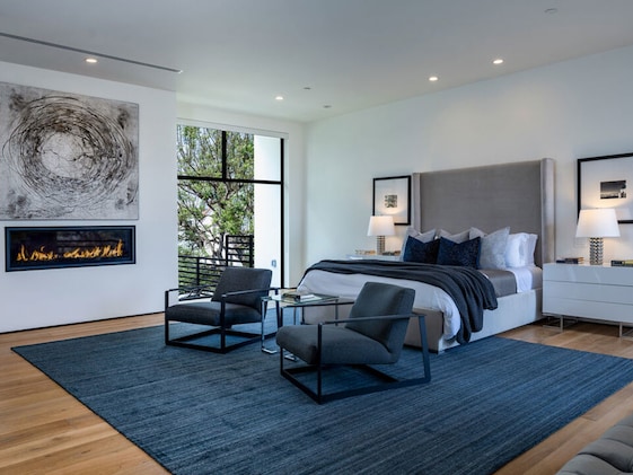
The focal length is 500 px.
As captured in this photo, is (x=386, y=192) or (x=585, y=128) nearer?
(x=585, y=128)

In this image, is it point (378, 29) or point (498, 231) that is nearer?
point (378, 29)

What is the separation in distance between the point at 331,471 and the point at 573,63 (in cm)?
522

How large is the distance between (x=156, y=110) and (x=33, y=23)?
2228 millimetres

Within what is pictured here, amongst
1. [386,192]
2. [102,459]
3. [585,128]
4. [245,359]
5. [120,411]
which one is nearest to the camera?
[102,459]

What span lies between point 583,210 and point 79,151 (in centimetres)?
576

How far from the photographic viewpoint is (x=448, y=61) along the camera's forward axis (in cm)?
550

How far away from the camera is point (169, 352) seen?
4.54 metres

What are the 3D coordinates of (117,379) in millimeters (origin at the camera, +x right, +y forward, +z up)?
(-1479, 3787, -1061)

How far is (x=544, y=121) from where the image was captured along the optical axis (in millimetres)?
5776

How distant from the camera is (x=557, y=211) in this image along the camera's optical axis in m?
5.69

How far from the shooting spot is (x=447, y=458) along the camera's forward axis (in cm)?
240

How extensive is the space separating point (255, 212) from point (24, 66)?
13.4ft

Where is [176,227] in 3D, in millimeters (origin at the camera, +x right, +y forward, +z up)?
(-1897, 6868, 138)

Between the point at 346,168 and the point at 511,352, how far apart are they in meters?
4.62

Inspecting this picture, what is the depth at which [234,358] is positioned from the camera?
430 centimetres

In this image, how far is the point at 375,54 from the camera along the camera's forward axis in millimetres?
5282

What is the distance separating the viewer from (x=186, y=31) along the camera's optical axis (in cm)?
465

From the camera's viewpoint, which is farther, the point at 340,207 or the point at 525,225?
the point at 340,207

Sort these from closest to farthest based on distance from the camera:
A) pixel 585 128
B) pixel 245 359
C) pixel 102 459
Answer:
pixel 102 459, pixel 245 359, pixel 585 128

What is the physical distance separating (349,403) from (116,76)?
491 centimetres

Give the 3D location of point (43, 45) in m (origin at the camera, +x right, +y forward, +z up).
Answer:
(-2.69, 5.04, 1.89)

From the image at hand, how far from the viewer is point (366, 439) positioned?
2.63 meters
